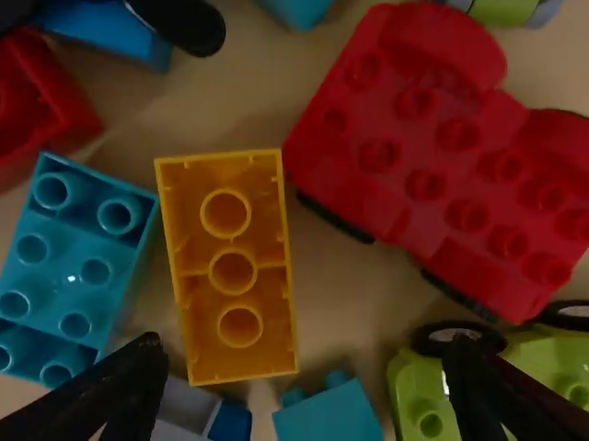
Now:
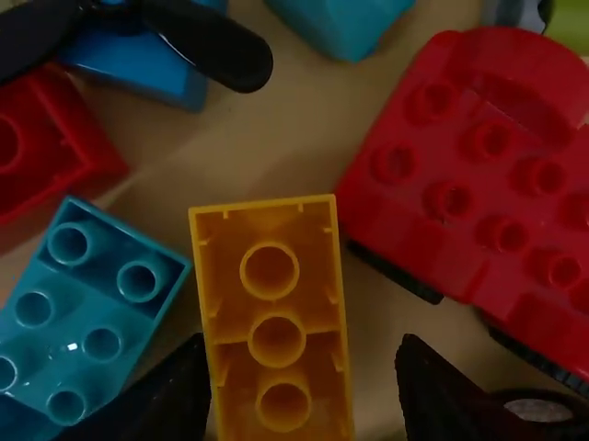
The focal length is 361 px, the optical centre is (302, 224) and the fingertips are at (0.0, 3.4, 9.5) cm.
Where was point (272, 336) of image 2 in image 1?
[231, 269]
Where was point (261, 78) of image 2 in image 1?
[215, 43]
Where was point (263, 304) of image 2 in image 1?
[221, 242]
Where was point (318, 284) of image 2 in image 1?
[268, 227]
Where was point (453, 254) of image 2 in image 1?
[381, 201]
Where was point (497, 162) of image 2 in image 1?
[421, 122]
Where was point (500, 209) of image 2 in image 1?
[424, 163]
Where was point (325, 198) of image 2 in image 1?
[272, 152]
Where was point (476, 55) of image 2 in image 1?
[405, 28]
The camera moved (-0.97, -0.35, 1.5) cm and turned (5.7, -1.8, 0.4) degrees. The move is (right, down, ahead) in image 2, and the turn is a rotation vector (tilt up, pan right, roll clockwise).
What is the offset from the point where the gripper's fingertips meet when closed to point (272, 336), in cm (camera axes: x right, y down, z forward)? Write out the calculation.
Same point in image 1: (231, 269)
Lens distortion: small
Corrected for the turn = (231, 269) rotated by (-5.7, 1.8, -0.4) degrees = (242, 306)
Shift in x = 242 − 272 = -30 px
Pixels from centre = 242 − 302 = -60 px
Depth = (focal length × move right − pixels from centre × move ahead) / shift = (361 × (-0.97) − (-60) × 1.5) / (-30) = (-350.17 − (-90)) / (-30) = -260.17 / (-30) = 8.7 cm
Right of the camera = (x − centre x) × depth / focal length = (272 − 302) × 8.7 / 361 = -0.7 cm
Down from the camera = (y − centre y) × depth / focal length = (336 − 224) × 8.7 / 361 = 2.7 cm
From the fingertips = (right, down, depth) − fingertips = (-0.7, 2.7, 8.7) − (0.0, 3.4, 9.5) = (-0.7, -0.7, -0.8) cm
If I closed now, would that point be between the fingertips? maybe
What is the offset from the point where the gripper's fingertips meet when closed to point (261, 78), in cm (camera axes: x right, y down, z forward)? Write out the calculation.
Same point in image 1: (215, 43)
Lens distortion: small
Corrected for the turn = (215, 43) rotated by (-5.7, 1.8, -0.4) degrees = (229, 88)
Shift in x = 229 − 261 = -32 px
Pixels from centre = 229 − 302 = -73 px
Depth = (focal length × move right − pixels from centre × move ahead) / shift = (361 × (-0.97) − (-73) × 1.5) / (-32) = (-350.17 − (-109.5)) / (-32) = -240.67 / (-32) = 7.5 cm
Right of the camera = (x − centre x) × depth / focal length = (261 − 302) × 7.5 / 361 = -0.9 cm
Down from the camera = (y − centre y) × depth / focal length = (78 − 224) × 7.5 / 361 = -3.0 cm
From the fingertips = (right, down, depth) − fingertips = (-0.9, -3.0, 7.5) − (0.0, 3.4, 9.5) = (-0.9, -6.4, -2.0) cm
If I closed now, would that point be between the fingertips? no
